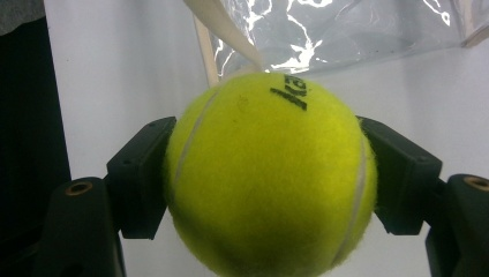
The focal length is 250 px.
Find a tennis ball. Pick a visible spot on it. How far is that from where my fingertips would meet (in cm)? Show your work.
Where the fingertips would meet: at (263, 153), depth ≈ 11.2 cm
Tennis ball: at (270, 188), depth ≈ 6.2 cm
Forward = object depth − fingertip depth = 6.2 − 11.2 = -5.0 cm
Right of the fingertips ≈ -0.2 cm
Down from the fingertips ≈ 0.6 cm
Total distance = √(forward² + right² + down²) = √((-5.0)² + (-0.2)² + 0.6²) = 5.0 cm
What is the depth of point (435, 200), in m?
0.070
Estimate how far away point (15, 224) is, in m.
0.305
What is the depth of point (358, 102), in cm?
23.4
